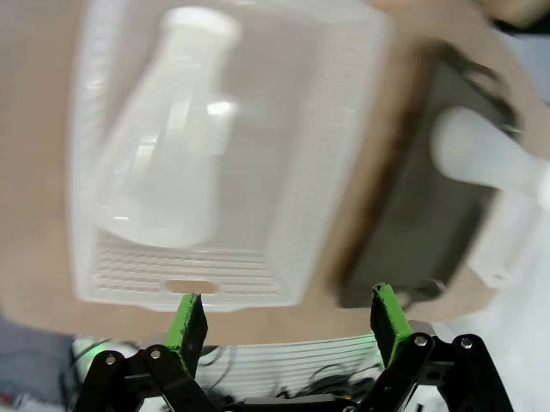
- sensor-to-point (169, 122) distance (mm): 250
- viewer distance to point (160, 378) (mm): 86
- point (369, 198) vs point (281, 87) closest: point (281, 87)
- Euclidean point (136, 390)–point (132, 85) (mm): 230
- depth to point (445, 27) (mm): 319
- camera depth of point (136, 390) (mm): 89
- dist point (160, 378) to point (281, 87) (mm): 261
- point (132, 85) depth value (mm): 229
